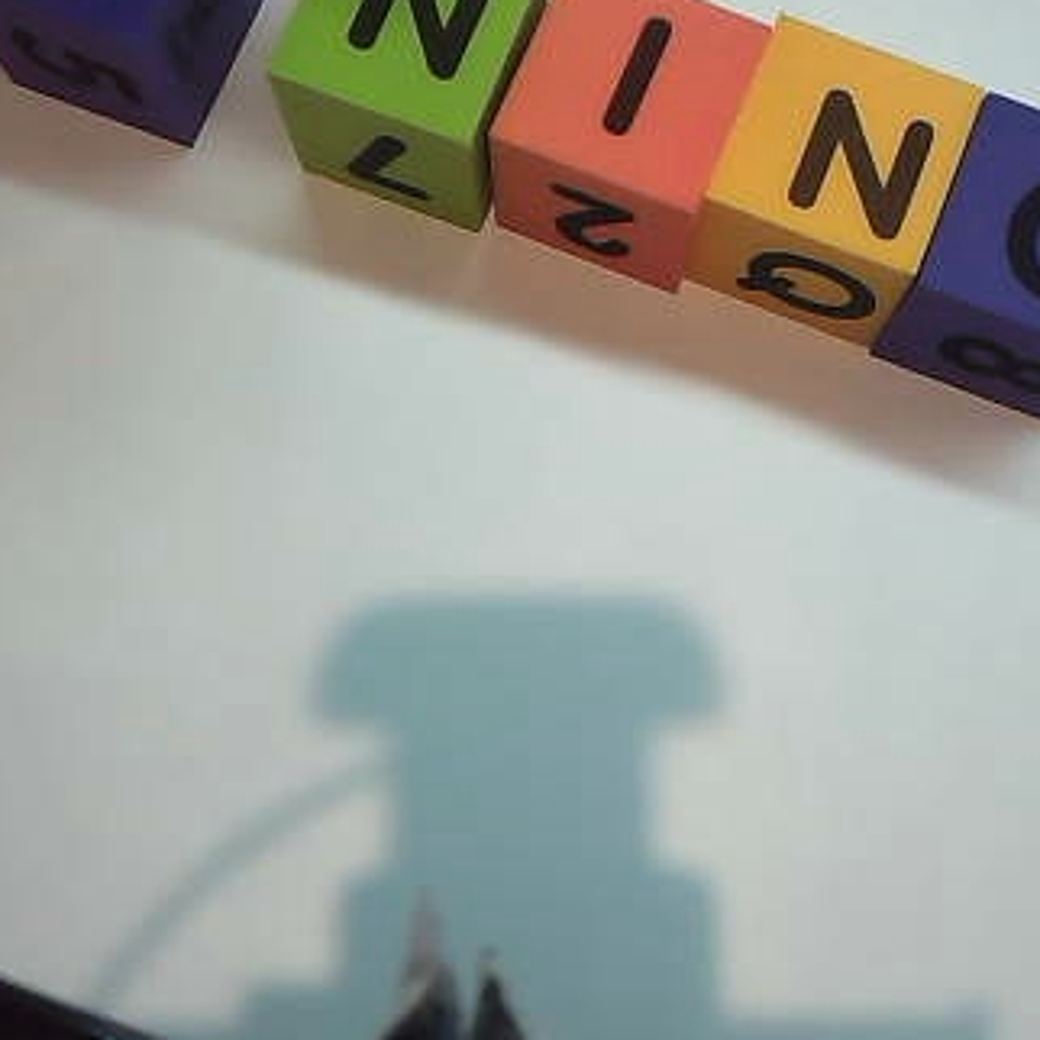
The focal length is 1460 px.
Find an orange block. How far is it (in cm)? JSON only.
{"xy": [634, 72], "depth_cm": 33.7}
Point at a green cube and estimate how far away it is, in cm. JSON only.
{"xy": [411, 24], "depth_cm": 33.8}
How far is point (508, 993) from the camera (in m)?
0.334
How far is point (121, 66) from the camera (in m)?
0.348
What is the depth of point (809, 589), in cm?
36.1
